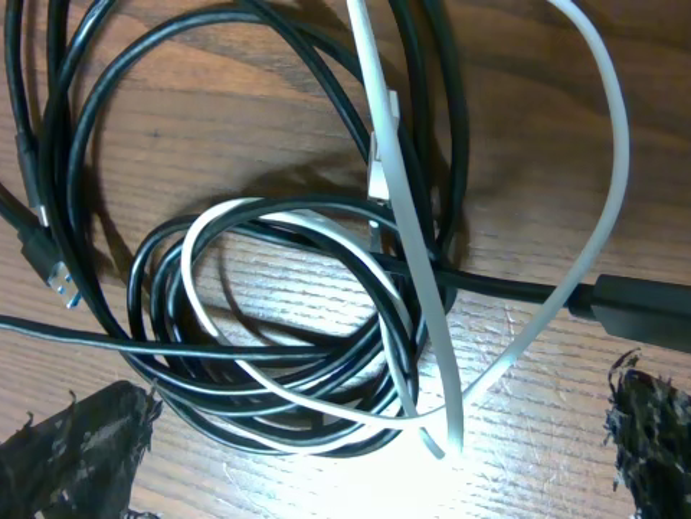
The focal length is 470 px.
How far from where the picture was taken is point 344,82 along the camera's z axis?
14.2 cm

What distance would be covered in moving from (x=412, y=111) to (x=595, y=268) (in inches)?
2.79

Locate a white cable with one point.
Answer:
[619, 159]

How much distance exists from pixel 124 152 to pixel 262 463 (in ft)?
0.409

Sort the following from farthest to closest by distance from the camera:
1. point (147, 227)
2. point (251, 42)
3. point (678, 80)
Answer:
point (147, 227) > point (251, 42) > point (678, 80)

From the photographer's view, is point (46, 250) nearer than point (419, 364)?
No

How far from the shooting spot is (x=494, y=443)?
0.502 ft

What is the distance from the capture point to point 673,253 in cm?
12.7

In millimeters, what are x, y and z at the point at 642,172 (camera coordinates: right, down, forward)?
(83, -24, 126)

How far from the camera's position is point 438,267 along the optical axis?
131mm

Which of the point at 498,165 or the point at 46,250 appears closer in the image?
the point at 498,165

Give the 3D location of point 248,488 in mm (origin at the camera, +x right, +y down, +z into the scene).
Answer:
(-37, 89, 183)

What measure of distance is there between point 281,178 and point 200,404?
0.082 meters

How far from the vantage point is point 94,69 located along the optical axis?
16.4 centimetres

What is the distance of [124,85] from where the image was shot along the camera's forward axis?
0.162 metres

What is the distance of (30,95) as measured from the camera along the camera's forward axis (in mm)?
173

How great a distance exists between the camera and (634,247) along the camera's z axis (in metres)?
0.130

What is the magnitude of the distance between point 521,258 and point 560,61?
56mm
